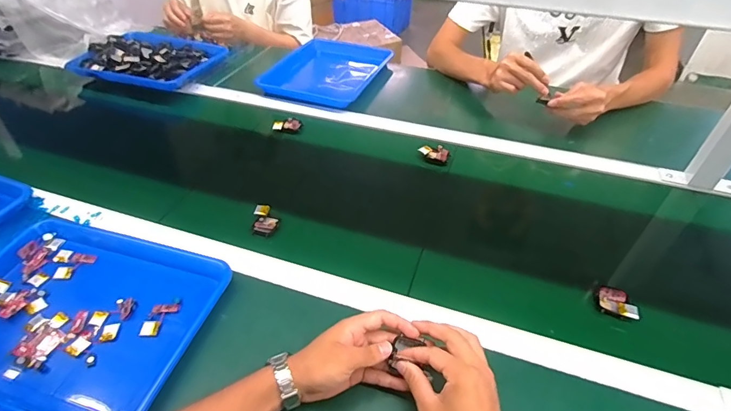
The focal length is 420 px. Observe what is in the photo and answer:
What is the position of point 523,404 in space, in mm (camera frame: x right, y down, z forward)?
(175, 224, 463)

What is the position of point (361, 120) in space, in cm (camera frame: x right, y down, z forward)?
(-1.0, -17.3, 86.8)

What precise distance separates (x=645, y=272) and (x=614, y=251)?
338mm

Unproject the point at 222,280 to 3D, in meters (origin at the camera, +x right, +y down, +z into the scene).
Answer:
(-0.186, 0.098, 0.528)

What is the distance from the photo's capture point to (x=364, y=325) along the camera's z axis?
1.424 feet

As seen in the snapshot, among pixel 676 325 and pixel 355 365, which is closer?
pixel 355 365

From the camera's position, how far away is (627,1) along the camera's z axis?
29.2 cm

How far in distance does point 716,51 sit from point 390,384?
2600 millimetres

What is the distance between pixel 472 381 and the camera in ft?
1.22

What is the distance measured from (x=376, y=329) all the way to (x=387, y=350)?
2.6 cm

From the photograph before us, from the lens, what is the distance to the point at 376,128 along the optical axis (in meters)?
0.84

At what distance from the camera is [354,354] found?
0.42m

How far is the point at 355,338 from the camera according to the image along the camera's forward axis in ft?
1.42

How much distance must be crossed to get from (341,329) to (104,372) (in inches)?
11.21

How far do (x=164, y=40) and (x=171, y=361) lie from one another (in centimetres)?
90.7

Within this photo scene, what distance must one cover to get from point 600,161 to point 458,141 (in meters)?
0.26

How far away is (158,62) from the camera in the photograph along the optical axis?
3.192ft

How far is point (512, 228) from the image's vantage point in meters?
1.25

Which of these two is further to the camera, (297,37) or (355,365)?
(297,37)

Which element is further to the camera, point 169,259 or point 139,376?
point 169,259

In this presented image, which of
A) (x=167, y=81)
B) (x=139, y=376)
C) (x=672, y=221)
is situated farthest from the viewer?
(x=167, y=81)

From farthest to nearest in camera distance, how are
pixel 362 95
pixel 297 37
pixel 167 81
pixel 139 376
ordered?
pixel 297 37 → pixel 362 95 → pixel 167 81 → pixel 139 376

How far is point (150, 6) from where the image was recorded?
1.28 m
